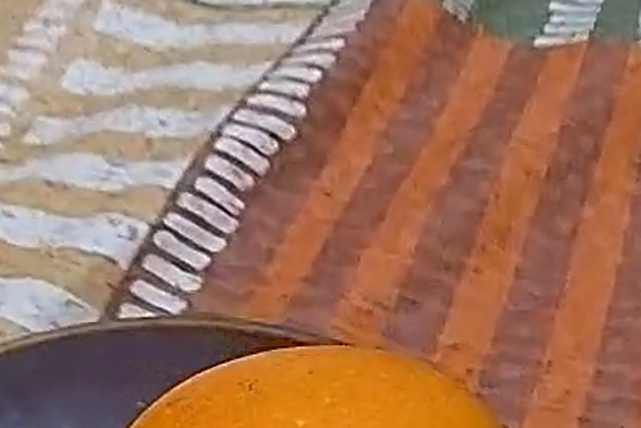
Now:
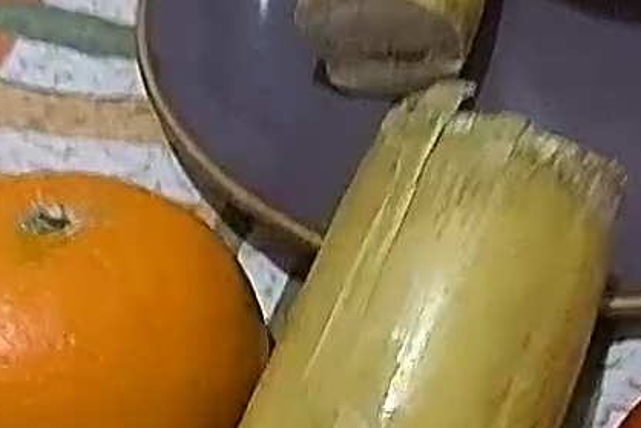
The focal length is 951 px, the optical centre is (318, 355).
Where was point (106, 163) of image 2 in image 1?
out of view
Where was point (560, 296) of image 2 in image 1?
out of view
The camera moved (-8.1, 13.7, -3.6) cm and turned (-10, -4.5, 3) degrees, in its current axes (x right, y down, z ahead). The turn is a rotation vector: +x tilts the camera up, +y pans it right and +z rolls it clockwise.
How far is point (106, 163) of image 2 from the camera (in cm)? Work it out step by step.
Same point in image 1: out of view, so can't triangulate
Estimated depth ≈ 19.3 cm
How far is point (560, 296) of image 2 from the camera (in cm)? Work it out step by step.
Same point in image 1: out of view, so can't triangulate
Estimated depth ≈ 11.3 cm
